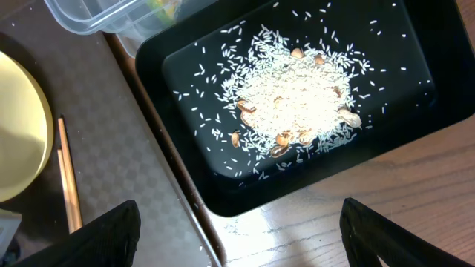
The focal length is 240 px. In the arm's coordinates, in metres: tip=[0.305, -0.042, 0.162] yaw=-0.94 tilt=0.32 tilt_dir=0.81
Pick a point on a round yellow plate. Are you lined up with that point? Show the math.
Round yellow plate: at (25, 112)
Spot straight below the gripper: (245, 147)
Error right in the image ≈ -0.252 m
Error up in the image ≈ 0.036 m
Image right, in the arm's axes = (cos(yaw), sin(yaw)) = (cos(-0.94), sin(-0.94)) = (0.590, -0.808)
Image up, in the arm's axes = (-sin(yaw), cos(yaw)) = (0.808, 0.590)
Move = error right · image right + error up · image up = -0.252 · (0.590, -0.808) + 0.036 · (0.808, 0.590) = (-0.120, 0.225) m
Goal = tip + move = (0.305, -0.042) + (-0.120, 0.225) = (0.185, 0.183) m
Distance to move = √((-0.120)² + 0.225²) = 0.255 m
Lined up (within 0.02 m)? 0.255 ≥ 0.02, so no
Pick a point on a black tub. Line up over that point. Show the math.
Black tub: at (421, 44)
Spot straight below the gripper: (245, 147)
Error right in the image ≈ 0.174 m
Error up in the image ≈ 0.108 m
Image right, in the arm's axes = (cos(yaw), sin(yaw)) = (cos(-0.94), sin(-0.94)) = (0.590, -0.808)
Image up, in the arm's axes = (-sin(yaw), cos(yaw)) = (0.808, 0.590)
Move = error right · image right + error up · image up = 0.174 · (0.590, -0.808) + 0.108 · (0.808, 0.590) = (0.190, -0.077) m
Goal = tip + move = (0.305, -0.042) + (0.190, -0.077) = (0.495, -0.119) m
Distance to move = √(0.190² + (-0.077)²) = 0.205 m
Already lined up (within 0.02 m)? 0.205 ≥ 0.02, so no
